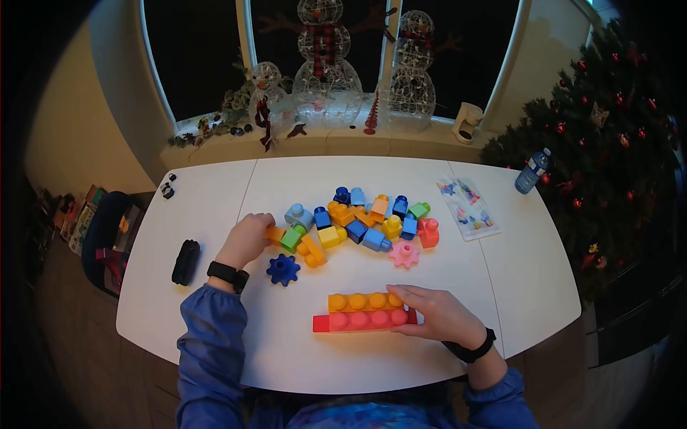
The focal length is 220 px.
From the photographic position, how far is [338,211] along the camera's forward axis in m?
0.45

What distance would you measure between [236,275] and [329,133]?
1146 millimetres

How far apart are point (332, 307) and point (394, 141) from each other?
1177 mm

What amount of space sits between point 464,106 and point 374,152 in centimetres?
69.7

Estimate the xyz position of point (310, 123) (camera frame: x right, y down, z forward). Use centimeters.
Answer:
(-27.6, -60.4, 128.4)

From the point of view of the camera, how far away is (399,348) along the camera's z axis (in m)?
0.35

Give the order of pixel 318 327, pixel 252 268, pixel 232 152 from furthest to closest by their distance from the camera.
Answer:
1. pixel 232 152
2. pixel 252 268
3. pixel 318 327

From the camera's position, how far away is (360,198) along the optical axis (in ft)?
1.66

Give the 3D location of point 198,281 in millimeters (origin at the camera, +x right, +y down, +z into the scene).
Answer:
(-342, 137, 382)

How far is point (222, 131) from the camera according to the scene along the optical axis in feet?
4.03

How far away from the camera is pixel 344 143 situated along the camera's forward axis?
128.4 cm

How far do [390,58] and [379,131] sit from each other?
48.1 centimetres

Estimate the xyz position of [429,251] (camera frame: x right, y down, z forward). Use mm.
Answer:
(167, 71, 463)

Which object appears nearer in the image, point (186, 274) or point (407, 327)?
point (407, 327)

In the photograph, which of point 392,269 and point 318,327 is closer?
point 318,327

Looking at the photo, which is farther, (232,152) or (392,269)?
(232,152)

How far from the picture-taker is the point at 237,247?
320 mm

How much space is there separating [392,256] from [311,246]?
0.17m

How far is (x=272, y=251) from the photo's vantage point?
1.440 ft

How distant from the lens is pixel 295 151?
1268 mm

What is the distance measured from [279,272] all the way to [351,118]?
1139 millimetres

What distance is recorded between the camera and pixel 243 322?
29.2 cm

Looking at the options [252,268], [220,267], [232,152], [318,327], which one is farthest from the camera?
[232,152]
